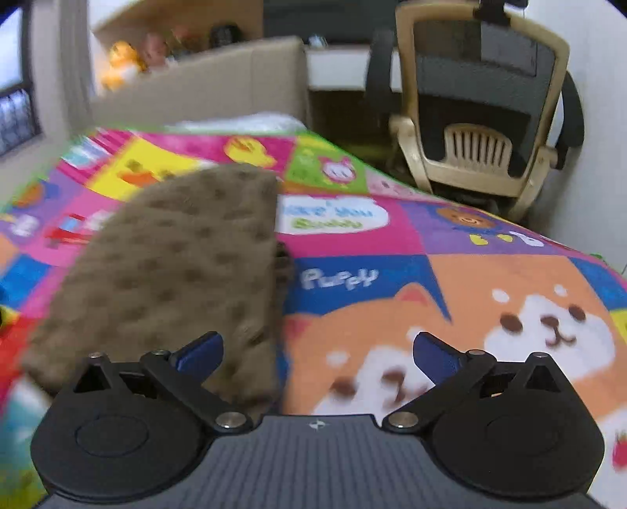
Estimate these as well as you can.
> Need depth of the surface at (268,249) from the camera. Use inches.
7.7 in or so.
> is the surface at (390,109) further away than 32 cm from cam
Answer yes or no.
yes
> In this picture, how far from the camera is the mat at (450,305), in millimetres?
Looks like 217 mm.
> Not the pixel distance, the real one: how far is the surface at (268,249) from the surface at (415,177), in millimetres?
Somewhere around 655 mm.
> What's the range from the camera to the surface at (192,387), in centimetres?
I'd say 6.7 cm.
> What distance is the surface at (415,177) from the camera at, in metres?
The camera is 0.733 m from the surface at (415,177).
